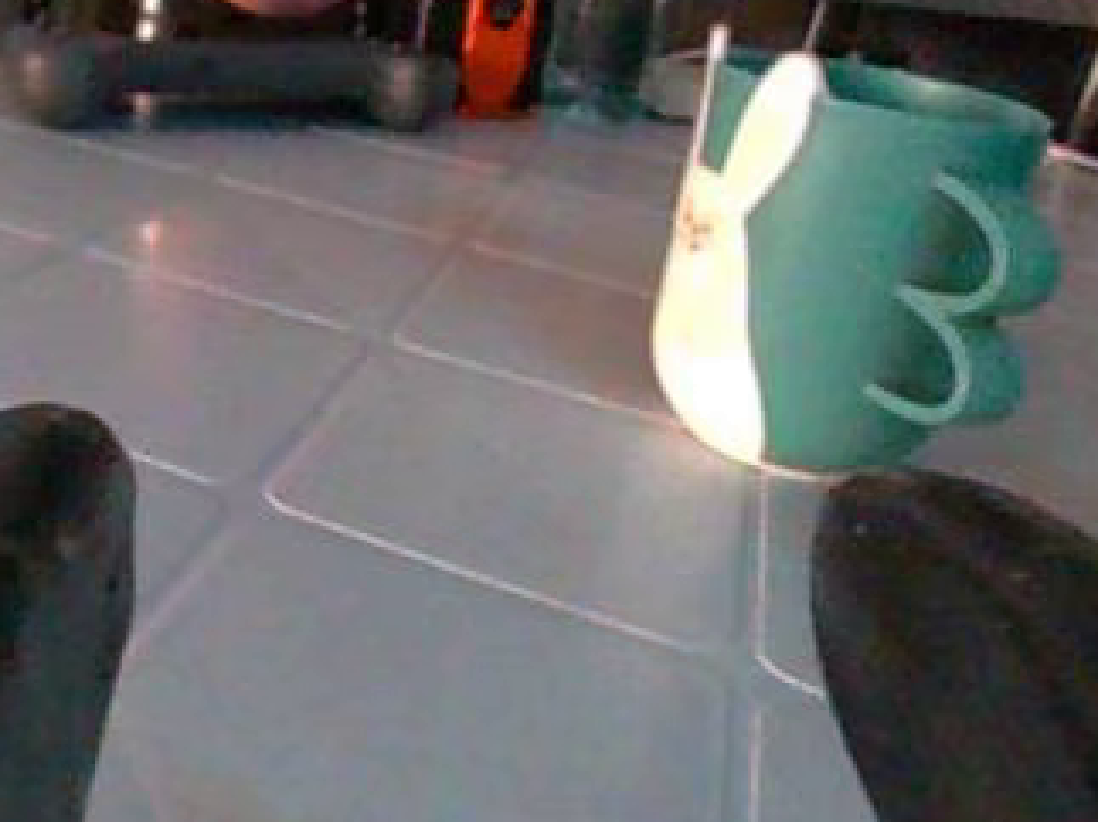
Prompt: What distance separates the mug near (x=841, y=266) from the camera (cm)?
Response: 31.3 cm.

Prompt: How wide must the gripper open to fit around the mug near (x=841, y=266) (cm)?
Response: 8.9 cm.

